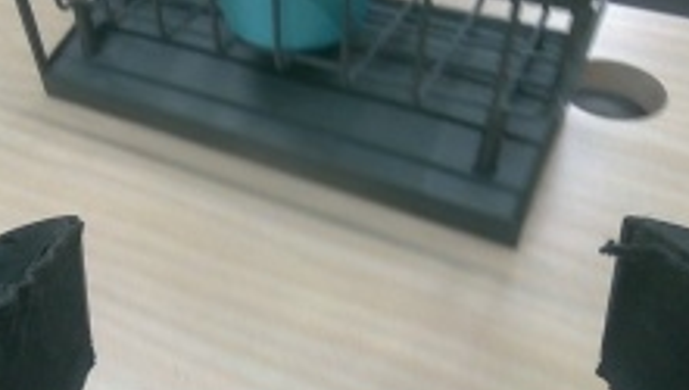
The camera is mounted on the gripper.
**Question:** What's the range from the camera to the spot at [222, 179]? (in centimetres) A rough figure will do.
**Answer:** The spot at [222, 179] sits 28cm from the camera.

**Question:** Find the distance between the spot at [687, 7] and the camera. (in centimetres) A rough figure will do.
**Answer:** Relative to the camera, the spot at [687, 7] sits at a depth of 170cm.

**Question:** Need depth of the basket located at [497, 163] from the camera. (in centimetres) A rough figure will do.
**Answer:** The z-distance from the camera to the basket located at [497, 163] is 26cm.

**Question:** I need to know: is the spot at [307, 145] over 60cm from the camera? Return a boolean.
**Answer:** false

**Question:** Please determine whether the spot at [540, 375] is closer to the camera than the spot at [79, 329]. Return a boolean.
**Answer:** false

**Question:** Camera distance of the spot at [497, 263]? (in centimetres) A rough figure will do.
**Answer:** In this image, the depth of the spot at [497, 263] is roughly 26cm.

